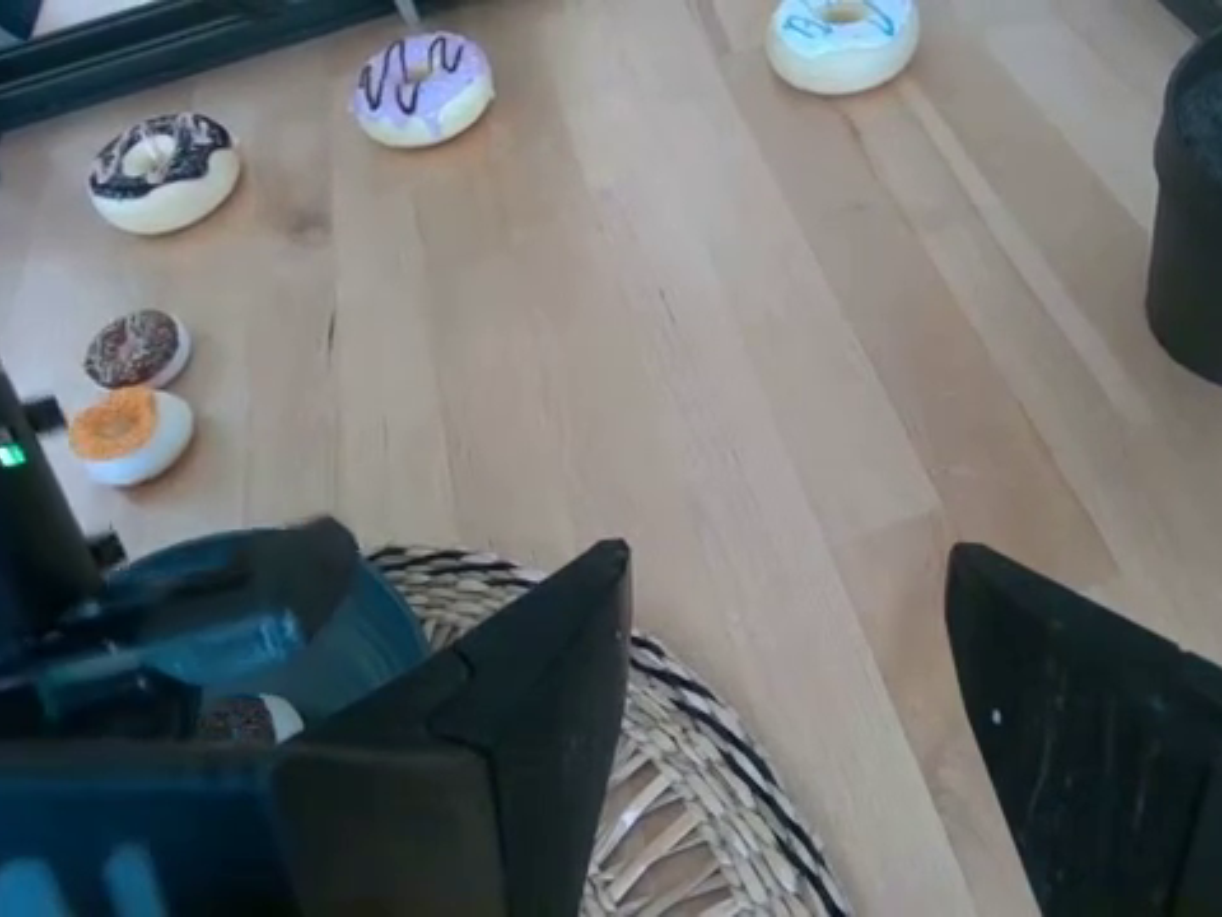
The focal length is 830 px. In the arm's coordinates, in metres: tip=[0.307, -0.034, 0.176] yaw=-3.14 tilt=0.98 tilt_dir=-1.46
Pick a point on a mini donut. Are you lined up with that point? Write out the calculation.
Mini donut: at (841, 42)
Going straight down, the gripper lands at: (847, 853)
Error right in the picture ≈ 0.032 m
Error up in the picture ≈ 0.391 m
Picture right, in the arm's axes = (cos(yaw), sin(yaw)) = (cos(-3.14), sin(-3.14)) = (-1.000, -0.002)
Picture up, in the arm's axes = (-sin(yaw), cos(yaw)) = (0.002, -1.000)
Move = error right × picture right + error up × picture up = 0.032 × (-1.000, -0.002) + 0.391 × (0.002, -1.000) = (-0.031, -0.391) m
Target = tip + move = (0.307, -0.034) + (-0.031, -0.391) = (0.276, -0.425) m
Length of the move = √((-0.031)² + (-0.391)²) = 0.392 m
Lined up (within 0.02 m)? 0.392 ≥ 0.02, so no
